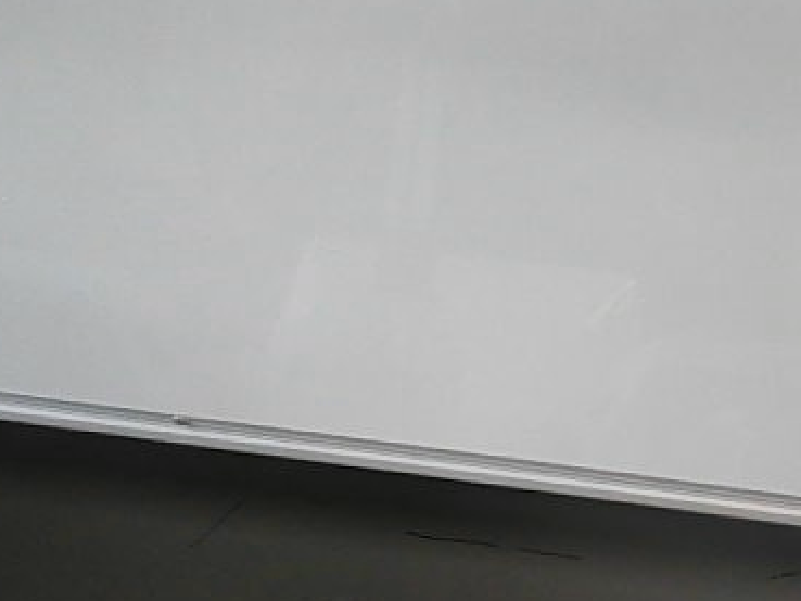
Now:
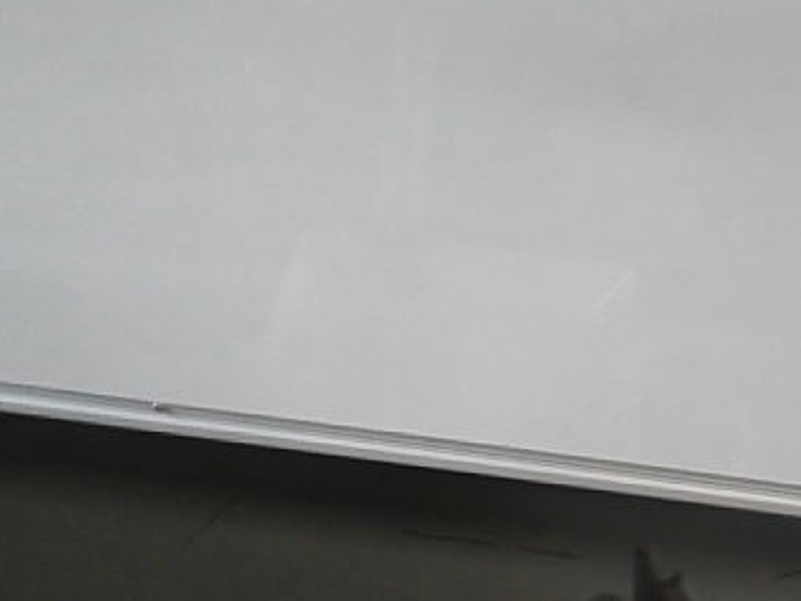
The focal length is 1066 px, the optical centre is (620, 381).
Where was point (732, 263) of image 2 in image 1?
[729, 286]
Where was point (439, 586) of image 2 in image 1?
[442, 586]
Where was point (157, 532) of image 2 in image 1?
[166, 532]
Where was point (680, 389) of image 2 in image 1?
[680, 404]
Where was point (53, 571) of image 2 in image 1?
[64, 571]
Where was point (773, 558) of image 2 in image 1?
[770, 559]
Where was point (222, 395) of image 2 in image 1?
[243, 408]
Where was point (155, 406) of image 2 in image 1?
[176, 419]
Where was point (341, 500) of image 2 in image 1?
[347, 501]
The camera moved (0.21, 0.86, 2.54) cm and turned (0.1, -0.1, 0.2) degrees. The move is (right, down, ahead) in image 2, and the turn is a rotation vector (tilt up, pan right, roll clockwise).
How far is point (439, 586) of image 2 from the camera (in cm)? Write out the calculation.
In image 1: (442, 586)
Lens distortion: small
Corrected for the turn = (442, 586) rotated by (-0.1, 0.1, -0.2) degrees = (445, 588)
Shift in x = 445 − 439 = 6 px, too small to triangulate
Estimated depth ≈ 119.4 cm
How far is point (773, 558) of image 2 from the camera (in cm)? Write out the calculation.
In image 1: (770, 559)
Lens distortion: small
Corrected for the turn = (770, 559) rotated by (-0.1, 0.1, -0.2) degrees = (773, 560)
Shift in y = 560 − 558 = 2 px, too small to triangulate
Estimated depth ≈ 121.0 cm
